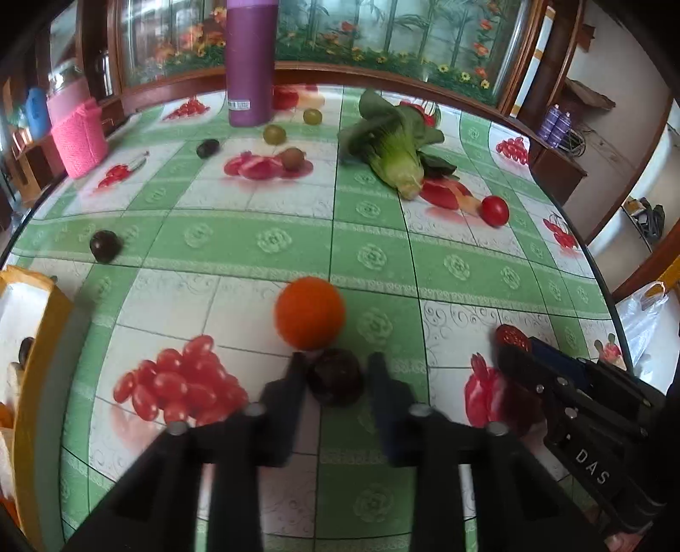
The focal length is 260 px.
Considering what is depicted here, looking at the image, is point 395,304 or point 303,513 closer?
point 303,513

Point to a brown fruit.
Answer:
(293, 157)

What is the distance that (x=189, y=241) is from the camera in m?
0.162

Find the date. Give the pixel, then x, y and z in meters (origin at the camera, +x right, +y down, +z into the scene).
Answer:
(513, 335), at (0.113, 0.027, 0.137)

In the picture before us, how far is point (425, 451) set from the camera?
59mm

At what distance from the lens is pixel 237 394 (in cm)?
11.6

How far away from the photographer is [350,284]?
16.0cm

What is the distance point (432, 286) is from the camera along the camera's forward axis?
168mm

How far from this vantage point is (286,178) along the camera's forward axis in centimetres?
21.5

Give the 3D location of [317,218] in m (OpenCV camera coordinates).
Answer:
(-0.014, -0.055, 0.189)

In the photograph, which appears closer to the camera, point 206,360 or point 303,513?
point 303,513

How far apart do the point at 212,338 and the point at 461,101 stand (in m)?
1.199

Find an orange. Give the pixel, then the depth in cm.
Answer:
(309,311), 11.0 cm

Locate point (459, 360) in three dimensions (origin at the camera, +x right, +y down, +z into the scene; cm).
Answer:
(7.4, 4.1, 14.2)

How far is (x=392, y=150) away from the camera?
0.203 meters

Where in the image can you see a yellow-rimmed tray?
(43,322)

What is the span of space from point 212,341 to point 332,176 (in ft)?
0.576

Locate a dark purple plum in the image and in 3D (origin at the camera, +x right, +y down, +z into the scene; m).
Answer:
(335, 378), at (0.000, 0.037, 0.108)

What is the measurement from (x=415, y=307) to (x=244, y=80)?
31.7cm

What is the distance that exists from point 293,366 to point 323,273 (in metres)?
0.071

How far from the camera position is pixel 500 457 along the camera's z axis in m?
0.052

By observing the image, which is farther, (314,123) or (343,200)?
(314,123)
